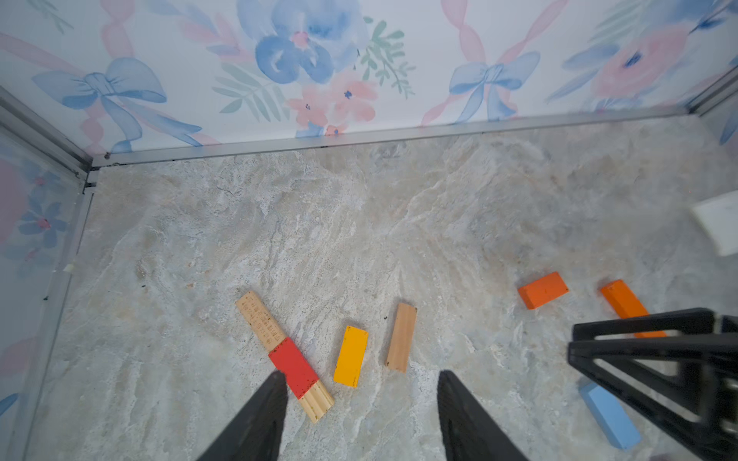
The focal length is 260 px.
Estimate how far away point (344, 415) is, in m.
0.299
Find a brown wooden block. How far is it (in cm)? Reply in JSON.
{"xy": [401, 343], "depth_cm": 31.7}
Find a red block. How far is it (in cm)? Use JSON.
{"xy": [285, 356], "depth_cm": 30.4}
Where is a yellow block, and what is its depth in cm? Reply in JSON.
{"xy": [354, 337], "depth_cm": 31.5}
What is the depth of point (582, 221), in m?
0.404
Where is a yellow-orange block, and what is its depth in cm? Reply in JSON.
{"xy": [621, 298], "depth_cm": 34.9}
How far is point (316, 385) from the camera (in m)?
0.296
